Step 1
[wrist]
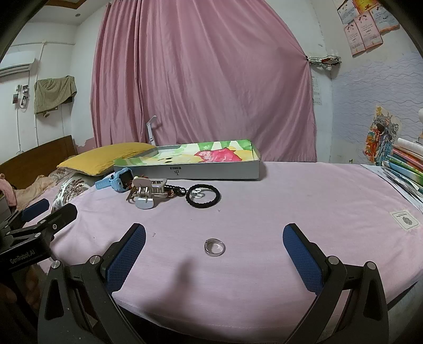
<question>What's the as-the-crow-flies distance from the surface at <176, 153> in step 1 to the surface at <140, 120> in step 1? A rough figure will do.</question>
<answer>1.2 meters</answer>
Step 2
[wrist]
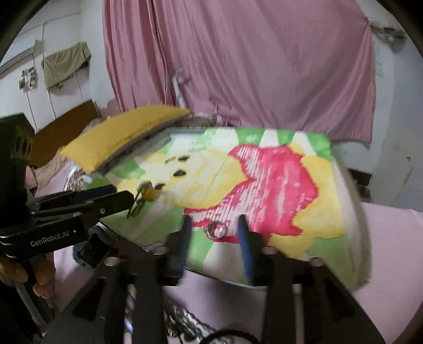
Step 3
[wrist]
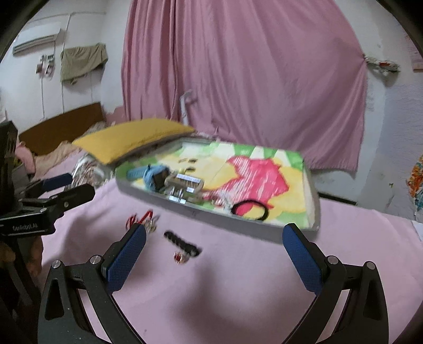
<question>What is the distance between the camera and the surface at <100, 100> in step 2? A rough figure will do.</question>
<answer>1.7 meters</answer>
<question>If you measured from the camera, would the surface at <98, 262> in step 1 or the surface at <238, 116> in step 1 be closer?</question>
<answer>The surface at <98, 262> in step 1</answer>
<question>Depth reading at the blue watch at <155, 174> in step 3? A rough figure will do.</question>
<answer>0.3 meters</answer>
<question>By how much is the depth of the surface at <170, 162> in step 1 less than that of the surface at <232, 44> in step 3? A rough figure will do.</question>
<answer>0.5 meters</answer>
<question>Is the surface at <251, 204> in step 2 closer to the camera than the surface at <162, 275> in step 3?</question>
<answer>No</answer>
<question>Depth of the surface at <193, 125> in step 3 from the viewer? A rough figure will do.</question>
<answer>1.4 meters</answer>
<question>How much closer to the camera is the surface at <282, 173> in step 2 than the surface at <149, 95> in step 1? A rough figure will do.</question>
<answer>1.2 meters</answer>
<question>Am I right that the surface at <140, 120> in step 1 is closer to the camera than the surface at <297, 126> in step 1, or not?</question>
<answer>No</answer>
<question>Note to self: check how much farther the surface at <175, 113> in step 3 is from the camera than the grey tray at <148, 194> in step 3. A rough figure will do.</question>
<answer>1.2 meters</answer>
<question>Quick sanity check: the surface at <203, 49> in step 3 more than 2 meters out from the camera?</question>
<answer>No</answer>
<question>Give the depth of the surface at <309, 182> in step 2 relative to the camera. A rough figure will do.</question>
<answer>0.2 meters</answer>
